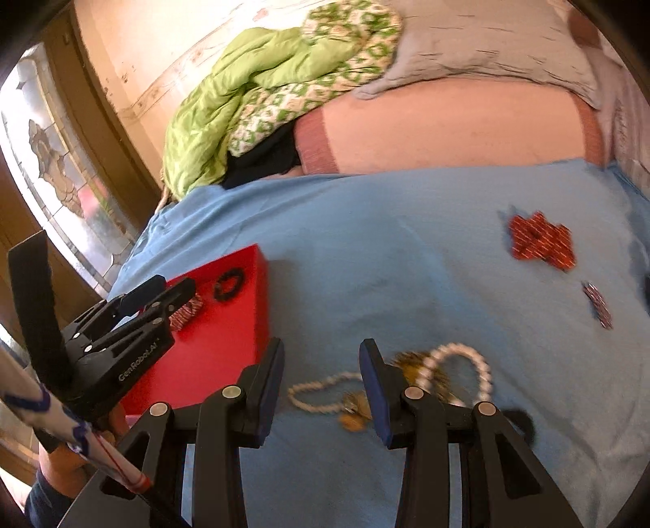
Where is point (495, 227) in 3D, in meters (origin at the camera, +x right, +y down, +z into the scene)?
(0.231, -0.069, 0.264)

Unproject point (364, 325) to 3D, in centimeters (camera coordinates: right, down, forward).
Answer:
(4.4, 4.5, 24.3)

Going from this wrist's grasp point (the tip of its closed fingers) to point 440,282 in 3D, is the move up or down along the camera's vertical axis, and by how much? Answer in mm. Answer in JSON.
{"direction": "up", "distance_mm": 34}

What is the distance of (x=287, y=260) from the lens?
357 mm

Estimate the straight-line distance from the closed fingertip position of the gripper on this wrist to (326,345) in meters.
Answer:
0.12

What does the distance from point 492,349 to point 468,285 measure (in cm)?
7.7

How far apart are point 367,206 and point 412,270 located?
6.57 inches

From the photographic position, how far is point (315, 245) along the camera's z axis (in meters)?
0.36

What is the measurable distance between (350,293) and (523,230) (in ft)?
0.74

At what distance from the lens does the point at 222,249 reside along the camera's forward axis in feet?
1.46

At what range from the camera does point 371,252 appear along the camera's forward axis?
0.31m

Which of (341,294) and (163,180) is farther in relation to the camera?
(163,180)

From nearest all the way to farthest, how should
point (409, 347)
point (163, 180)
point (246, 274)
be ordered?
point (409, 347) → point (246, 274) → point (163, 180)

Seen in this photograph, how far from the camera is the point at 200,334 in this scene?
0.30 metres

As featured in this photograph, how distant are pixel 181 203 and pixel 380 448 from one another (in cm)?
74.1

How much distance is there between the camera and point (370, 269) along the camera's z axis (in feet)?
0.96

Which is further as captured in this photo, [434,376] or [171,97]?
[171,97]

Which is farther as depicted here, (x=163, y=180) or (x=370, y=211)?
(x=163, y=180)

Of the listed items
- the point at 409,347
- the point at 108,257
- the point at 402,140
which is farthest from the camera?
the point at 108,257

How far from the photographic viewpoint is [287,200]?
0.49m

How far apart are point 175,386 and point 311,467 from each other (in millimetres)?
198

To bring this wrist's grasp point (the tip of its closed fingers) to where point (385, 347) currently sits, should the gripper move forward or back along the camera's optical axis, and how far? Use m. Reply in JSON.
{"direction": "forward", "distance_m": 0.090}

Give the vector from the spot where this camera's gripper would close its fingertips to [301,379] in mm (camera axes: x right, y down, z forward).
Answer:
(-19, 57, 95)

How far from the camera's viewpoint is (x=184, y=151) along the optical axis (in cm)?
57.4

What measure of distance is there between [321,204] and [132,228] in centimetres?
98.6

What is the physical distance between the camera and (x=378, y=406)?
0.08m

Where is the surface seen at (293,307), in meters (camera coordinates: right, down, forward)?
(-0.031, 0.031, 0.291)
